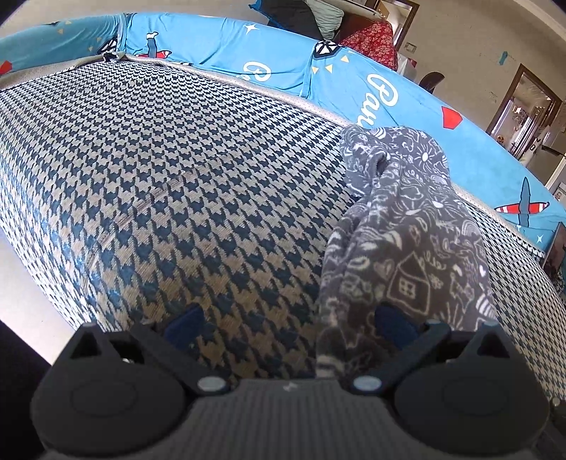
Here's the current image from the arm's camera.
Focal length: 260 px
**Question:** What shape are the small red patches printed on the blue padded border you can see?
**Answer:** Roughly triangular

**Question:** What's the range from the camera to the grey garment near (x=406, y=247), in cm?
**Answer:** 18.5

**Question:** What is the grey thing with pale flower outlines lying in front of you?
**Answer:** It is a piece of soft fabric that looks like a garment.

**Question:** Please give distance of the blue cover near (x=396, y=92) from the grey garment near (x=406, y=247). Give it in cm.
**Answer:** 47.7

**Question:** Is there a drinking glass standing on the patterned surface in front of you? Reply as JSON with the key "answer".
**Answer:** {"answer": "no"}

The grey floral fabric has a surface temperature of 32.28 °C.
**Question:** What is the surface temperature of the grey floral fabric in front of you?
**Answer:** 32.28 °C

